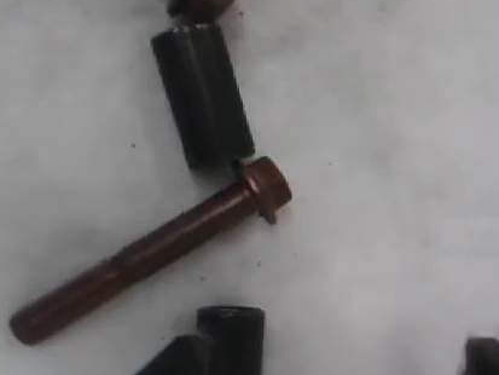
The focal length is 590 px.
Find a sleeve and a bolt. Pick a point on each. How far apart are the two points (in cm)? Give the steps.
Sleeve: pixel (232, 374), depth ≈ 15.2 cm
Bolt: pixel (151, 249), depth ≈ 14.8 cm
Offset across the image ≈ 3.7 cm
Depth offset = 15.2 - 14.8 = 0.4 cm
Straight-line distance = √(offset across the image² + depth offset²) = √(3.7² + 0.4²) = 3.7 cm
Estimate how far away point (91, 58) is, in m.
0.15
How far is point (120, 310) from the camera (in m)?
0.15
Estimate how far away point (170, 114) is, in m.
0.15
